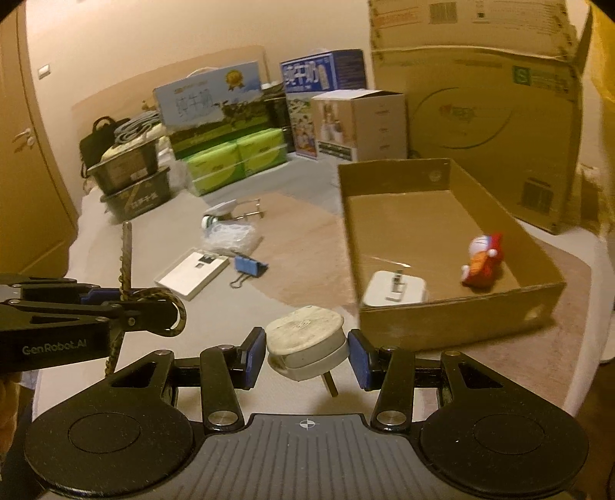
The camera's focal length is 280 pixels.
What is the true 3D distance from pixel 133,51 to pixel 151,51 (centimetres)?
12.0
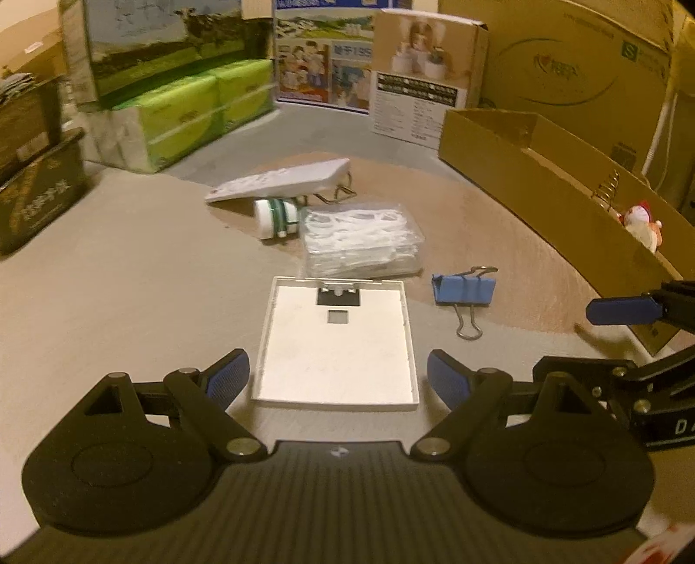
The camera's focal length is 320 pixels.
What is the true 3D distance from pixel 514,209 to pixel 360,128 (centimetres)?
25.5
